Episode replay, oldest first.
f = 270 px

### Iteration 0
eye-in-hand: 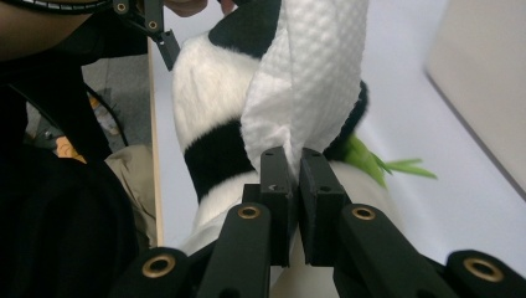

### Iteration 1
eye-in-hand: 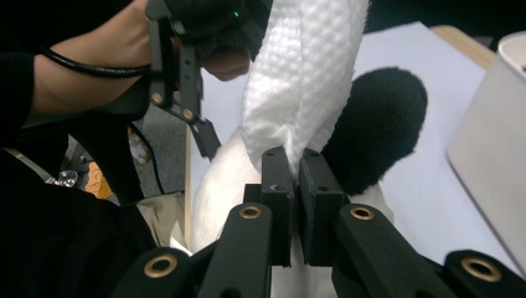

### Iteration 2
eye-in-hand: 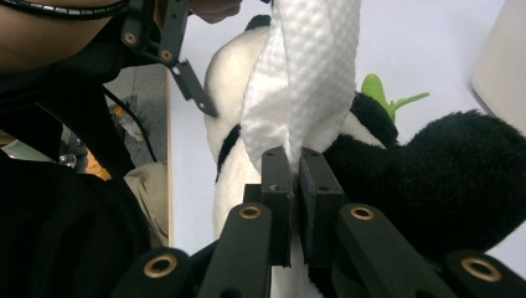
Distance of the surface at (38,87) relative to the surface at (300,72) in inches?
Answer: 17.6
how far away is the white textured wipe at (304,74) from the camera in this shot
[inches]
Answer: 3.4
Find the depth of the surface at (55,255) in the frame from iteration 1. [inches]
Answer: 12.6
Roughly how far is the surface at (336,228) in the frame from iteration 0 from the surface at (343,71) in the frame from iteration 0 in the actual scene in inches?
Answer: 2.0
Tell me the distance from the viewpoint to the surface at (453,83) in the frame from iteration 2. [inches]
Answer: 11.7
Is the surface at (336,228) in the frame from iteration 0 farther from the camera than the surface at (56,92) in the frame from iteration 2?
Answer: No
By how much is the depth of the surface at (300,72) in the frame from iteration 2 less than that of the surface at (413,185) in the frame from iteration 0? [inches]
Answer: 6.5
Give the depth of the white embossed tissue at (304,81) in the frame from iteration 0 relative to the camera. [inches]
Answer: 3.4
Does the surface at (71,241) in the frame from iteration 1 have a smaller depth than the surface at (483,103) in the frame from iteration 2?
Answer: No
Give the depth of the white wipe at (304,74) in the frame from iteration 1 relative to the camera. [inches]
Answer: 3.3
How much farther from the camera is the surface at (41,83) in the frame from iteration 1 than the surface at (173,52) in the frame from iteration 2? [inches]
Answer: 6.6
